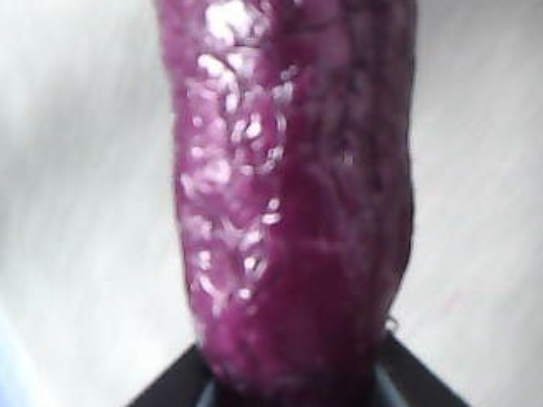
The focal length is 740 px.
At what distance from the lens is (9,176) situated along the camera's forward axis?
0.31 m

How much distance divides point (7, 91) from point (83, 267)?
0.09 m

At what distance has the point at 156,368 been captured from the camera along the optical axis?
274 millimetres

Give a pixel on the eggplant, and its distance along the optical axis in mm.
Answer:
(288, 103), 86 mm

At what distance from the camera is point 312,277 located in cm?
9.3

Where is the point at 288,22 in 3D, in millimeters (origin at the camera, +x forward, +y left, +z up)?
(83, -2, 20)

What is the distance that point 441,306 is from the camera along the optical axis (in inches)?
9.45

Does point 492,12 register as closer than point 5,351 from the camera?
Yes

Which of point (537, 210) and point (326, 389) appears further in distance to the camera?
point (537, 210)

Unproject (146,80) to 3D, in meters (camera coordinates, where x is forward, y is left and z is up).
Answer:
(0.294, 0.049, 0.048)

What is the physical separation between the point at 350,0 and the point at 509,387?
178 mm

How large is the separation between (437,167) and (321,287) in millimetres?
163

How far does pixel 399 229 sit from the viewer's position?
99mm

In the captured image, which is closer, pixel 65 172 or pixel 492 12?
pixel 492 12

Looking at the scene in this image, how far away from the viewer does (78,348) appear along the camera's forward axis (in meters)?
0.29

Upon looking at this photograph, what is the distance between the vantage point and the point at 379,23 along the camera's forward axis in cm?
8.7

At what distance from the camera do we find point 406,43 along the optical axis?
3.62 inches

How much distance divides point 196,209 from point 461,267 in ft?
0.53
